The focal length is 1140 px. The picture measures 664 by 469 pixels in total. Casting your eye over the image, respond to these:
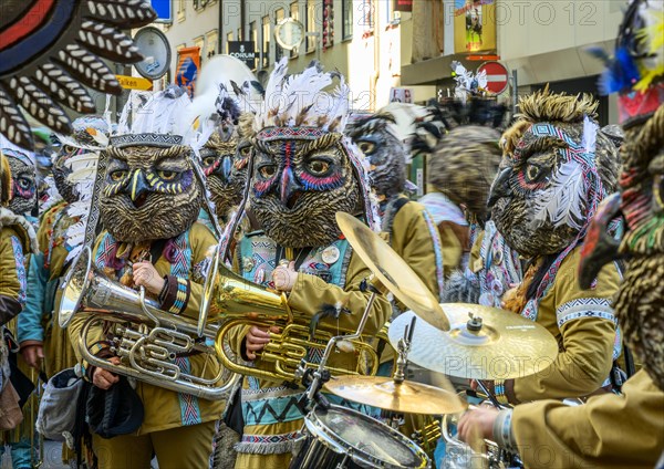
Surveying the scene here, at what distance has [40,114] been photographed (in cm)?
302

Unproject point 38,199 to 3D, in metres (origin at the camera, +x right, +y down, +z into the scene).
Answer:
(-2.54, -0.30, 9.80)

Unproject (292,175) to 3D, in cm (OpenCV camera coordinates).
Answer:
(-19, -28, 537)

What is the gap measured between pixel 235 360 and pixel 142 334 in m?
0.66

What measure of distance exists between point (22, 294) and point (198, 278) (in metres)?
1.20

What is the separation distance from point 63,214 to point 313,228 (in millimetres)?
4180

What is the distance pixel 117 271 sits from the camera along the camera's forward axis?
6.09 metres

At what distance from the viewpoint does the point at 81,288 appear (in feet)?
18.8

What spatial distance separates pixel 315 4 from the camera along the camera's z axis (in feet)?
93.4

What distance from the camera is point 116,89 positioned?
3018mm

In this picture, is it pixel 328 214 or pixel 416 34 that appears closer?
pixel 328 214

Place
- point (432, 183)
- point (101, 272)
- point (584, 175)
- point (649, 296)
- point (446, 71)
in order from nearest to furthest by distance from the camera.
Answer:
point (649, 296)
point (584, 175)
point (101, 272)
point (432, 183)
point (446, 71)

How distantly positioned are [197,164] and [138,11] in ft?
10.8

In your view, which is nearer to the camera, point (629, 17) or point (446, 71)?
point (629, 17)

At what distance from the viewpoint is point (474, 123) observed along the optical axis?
7.50 metres

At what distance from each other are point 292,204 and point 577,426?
260 centimetres

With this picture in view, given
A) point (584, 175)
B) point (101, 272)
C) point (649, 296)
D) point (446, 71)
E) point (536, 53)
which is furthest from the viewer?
point (446, 71)

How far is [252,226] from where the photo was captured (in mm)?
6047

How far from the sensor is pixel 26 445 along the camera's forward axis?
812 centimetres

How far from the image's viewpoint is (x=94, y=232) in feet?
20.5

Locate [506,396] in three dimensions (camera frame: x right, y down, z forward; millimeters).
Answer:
(715, 665, 4656)

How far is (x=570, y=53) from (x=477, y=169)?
11.4 m

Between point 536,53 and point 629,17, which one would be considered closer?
point 629,17
